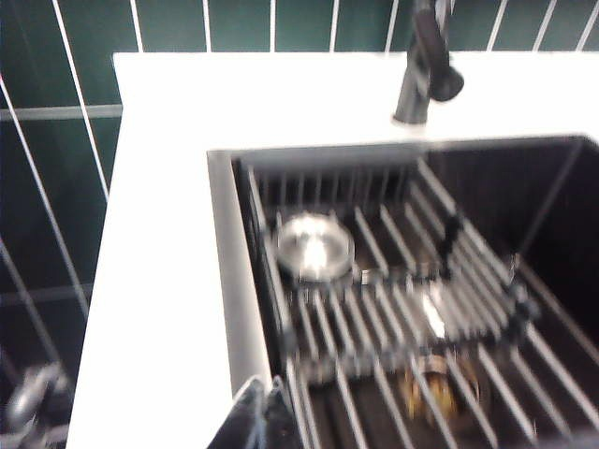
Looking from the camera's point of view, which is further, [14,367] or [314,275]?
[14,367]

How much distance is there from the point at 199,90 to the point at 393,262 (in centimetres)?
31.8

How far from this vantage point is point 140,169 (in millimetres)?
418

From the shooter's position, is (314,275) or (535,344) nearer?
(535,344)

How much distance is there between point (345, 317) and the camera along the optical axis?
0.393m

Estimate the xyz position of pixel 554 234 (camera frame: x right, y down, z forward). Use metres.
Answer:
(0.346, 0.012, 0.598)

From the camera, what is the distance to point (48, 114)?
511 mm

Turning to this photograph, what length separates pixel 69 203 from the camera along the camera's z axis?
59.1cm

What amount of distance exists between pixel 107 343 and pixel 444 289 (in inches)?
12.01

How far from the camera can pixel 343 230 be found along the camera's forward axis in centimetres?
45.6

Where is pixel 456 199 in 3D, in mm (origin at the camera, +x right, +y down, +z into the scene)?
(196, -34, 562)

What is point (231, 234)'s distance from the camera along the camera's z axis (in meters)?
0.353

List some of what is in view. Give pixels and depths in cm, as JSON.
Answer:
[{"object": "round shiny strainer", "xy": [313, 248], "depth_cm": 43.0}, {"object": "black sink", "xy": [221, 243], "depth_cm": 34.3}]

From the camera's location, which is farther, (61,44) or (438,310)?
(61,44)

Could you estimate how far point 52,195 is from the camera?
1.895ft

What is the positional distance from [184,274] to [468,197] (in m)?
0.398

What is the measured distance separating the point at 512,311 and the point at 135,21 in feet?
1.585

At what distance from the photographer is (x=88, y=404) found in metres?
0.241
